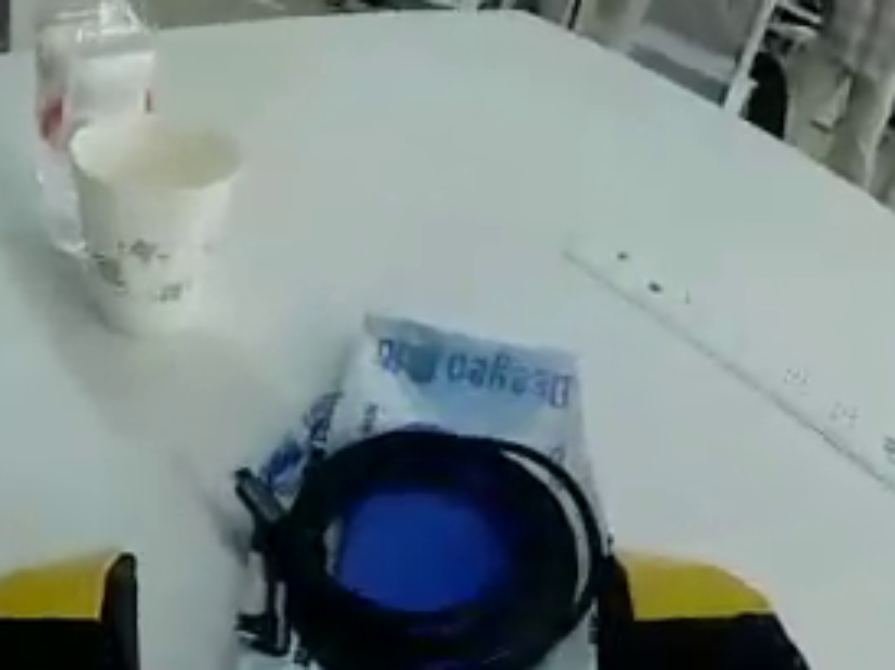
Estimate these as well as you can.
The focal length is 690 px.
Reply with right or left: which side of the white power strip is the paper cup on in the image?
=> left
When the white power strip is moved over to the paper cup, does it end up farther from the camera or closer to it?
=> closer
